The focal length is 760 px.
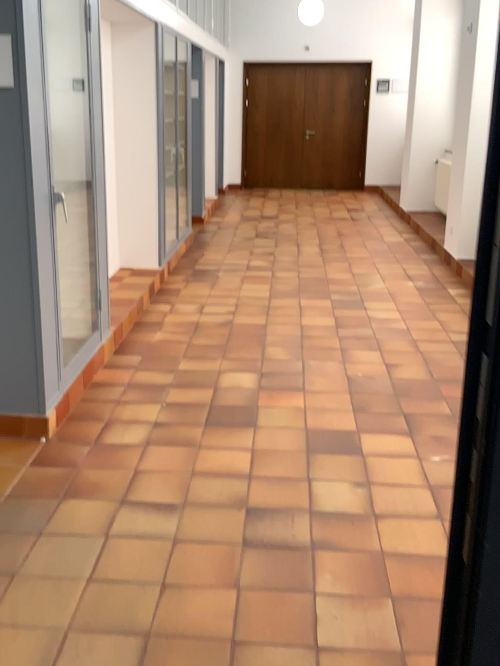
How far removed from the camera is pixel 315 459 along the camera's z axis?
11.3 feet

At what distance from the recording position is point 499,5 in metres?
0.95

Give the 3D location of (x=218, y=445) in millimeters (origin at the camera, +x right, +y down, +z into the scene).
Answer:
(-144, 521, 3552)

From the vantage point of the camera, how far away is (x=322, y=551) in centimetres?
275

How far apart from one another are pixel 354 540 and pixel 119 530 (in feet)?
2.83

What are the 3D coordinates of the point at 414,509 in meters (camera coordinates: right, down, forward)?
(0.65, 0.69, 3.05)

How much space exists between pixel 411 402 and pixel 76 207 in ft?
7.14

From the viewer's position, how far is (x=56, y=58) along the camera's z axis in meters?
3.89

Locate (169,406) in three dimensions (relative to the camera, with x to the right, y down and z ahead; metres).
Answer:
(-0.42, 0.38, 3.98)

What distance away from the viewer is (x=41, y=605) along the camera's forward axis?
2.42 meters

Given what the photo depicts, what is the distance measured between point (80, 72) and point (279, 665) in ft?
10.9

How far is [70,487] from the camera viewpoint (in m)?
3.13

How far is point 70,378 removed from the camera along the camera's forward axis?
4257mm

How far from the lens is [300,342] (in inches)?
198

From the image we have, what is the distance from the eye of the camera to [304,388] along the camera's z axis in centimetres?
427
